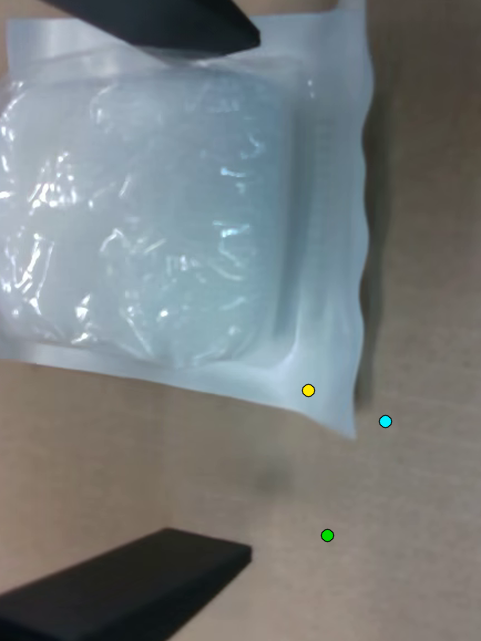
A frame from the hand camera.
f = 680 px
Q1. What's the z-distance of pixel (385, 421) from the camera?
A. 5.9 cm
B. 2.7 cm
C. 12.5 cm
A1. C.

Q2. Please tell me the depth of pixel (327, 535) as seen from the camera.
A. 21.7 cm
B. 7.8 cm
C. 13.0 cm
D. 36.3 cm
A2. C.

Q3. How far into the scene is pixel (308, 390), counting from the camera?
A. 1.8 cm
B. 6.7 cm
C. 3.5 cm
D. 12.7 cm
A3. D.

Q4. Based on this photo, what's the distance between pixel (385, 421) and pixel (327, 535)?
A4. 2.5 cm.

